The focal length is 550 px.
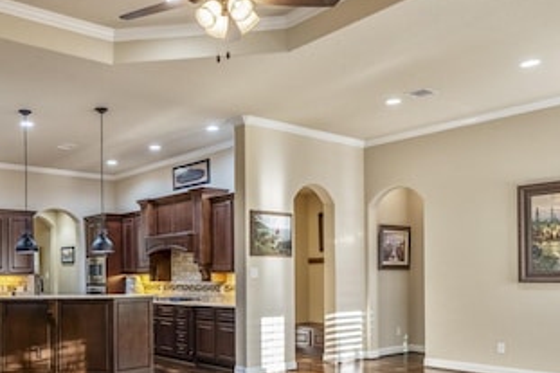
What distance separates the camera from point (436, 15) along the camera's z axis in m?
4.44

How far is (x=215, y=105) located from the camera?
21.1 feet

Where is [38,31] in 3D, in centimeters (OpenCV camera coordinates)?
(-202, -129, 449)

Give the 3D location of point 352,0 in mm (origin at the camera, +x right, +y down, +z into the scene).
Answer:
(496, -1364, 4488)

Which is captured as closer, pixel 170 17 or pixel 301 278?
pixel 170 17

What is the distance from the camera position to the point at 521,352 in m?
6.83

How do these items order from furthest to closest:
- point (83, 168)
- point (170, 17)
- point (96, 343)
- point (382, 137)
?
point (83, 168) → point (382, 137) → point (96, 343) → point (170, 17)

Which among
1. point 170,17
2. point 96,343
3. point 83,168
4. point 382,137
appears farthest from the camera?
point 83,168

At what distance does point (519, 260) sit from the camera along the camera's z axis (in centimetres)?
694

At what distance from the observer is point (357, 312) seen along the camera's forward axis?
8055mm

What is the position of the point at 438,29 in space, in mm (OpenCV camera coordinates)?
(1171, -1174, 4701)

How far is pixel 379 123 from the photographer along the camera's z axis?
7.59m

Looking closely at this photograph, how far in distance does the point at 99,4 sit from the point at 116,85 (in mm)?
1213

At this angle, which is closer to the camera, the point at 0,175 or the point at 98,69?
the point at 98,69

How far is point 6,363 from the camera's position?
5.87 metres

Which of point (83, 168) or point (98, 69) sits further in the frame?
point (83, 168)

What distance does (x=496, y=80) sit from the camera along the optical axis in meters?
6.11

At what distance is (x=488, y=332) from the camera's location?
7.10 meters

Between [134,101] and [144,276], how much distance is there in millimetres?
4215

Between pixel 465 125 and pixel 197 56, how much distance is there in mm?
4069

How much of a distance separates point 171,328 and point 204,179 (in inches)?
91.9

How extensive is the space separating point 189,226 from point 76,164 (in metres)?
2.92

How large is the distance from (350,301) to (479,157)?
251cm
